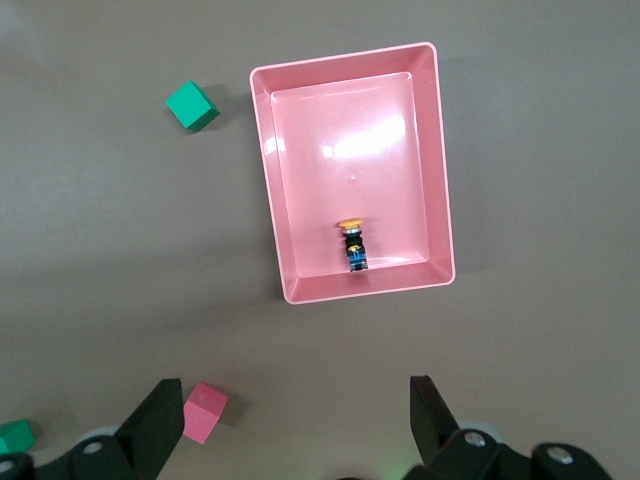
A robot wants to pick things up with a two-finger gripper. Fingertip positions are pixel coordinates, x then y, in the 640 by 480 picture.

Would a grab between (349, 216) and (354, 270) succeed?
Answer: No

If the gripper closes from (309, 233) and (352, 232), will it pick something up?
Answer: No

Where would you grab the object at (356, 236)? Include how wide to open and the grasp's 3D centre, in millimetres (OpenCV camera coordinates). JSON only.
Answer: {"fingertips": [[339, 246], [369, 241]], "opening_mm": 49, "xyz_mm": [51, 3, 618]}

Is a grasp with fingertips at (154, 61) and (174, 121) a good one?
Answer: No

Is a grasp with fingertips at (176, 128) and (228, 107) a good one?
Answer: Yes

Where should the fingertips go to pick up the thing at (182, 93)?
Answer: [[178, 122], [214, 92]]

